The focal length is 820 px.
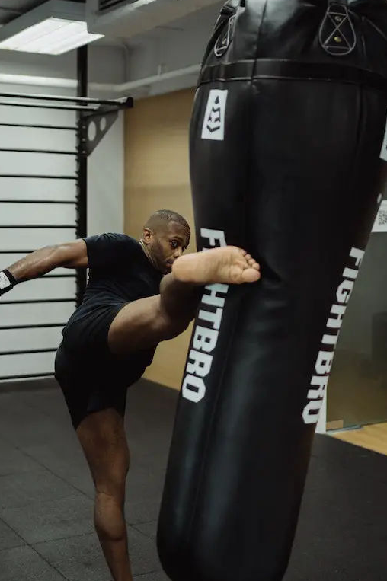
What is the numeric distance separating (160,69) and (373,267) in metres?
2.44

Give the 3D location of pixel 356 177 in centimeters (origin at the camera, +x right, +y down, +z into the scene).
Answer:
(32, -22, 162)

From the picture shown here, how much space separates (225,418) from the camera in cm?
162

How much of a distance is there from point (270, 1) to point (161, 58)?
5.32 meters

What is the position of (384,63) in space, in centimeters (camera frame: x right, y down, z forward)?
(38, -45, 163)

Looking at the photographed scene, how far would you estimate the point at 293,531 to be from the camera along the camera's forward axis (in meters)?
1.73

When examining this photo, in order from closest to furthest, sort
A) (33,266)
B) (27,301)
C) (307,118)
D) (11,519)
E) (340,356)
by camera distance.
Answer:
(307,118) → (33,266) → (11,519) → (340,356) → (27,301)

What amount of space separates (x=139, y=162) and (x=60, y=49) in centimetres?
132

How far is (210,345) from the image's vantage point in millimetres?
1660

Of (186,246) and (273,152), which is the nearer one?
(273,152)

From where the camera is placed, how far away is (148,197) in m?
6.86

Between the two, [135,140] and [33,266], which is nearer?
[33,266]

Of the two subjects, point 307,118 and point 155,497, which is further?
point 155,497

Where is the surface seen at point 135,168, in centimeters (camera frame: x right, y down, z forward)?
(-50, -105, 709)

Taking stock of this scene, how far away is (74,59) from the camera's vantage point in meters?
6.93

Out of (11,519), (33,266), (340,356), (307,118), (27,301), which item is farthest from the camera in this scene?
(27,301)

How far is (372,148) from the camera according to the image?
163 cm

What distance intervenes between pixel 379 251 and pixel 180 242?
126 inches

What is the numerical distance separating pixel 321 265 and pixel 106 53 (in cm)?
589

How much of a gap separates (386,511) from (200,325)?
8.21 feet

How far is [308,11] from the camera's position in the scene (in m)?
1.58

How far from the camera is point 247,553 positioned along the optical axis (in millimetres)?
1629

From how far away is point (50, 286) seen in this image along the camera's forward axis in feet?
22.3
